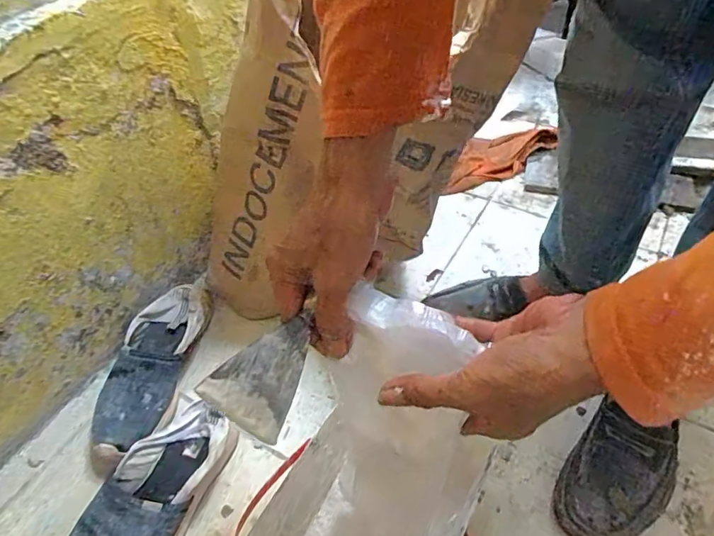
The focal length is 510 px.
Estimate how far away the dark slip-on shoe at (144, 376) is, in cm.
70.5
